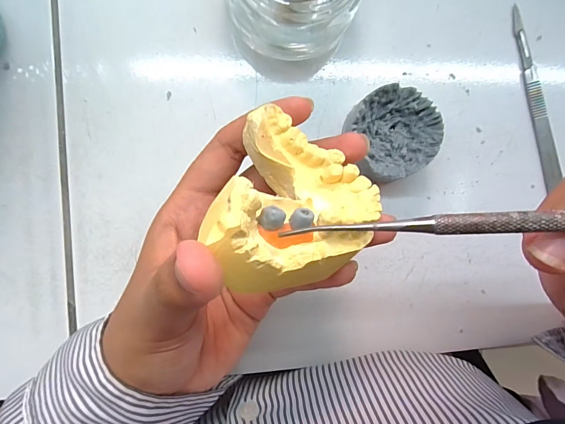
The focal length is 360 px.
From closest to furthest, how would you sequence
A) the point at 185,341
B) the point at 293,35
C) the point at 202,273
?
the point at 202,273, the point at 185,341, the point at 293,35

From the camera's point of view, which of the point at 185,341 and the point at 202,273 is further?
the point at 185,341

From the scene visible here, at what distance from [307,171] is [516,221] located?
0.079 meters

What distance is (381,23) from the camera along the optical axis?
21.6 cm

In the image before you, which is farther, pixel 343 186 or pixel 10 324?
pixel 10 324

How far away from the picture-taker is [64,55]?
20.5cm

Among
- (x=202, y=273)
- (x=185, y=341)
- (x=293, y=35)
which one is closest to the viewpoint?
(x=202, y=273)

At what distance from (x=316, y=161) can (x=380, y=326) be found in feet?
0.428

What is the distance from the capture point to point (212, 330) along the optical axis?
171 mm

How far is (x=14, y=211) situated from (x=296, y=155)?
0.165 m

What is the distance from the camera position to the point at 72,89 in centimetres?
20.6

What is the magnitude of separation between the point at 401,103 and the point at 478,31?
0.081 metres

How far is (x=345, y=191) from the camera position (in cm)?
14.0

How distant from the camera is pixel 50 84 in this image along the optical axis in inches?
8.03

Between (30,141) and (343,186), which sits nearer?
(343,186)

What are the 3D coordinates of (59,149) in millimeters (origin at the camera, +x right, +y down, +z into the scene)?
(-121, -34, 206)

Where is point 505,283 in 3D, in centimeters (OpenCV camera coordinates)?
(14.6, 4.7, 22.6)

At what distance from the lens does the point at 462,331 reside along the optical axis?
0.742 feet

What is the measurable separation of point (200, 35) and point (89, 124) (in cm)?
8.0

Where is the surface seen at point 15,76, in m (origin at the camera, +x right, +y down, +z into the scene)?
(-0.141, -0.072, 0.201)

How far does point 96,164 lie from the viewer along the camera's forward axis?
207 mm

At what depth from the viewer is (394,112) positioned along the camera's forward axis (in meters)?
0.206

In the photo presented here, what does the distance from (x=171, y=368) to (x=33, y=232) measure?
4.84 inches
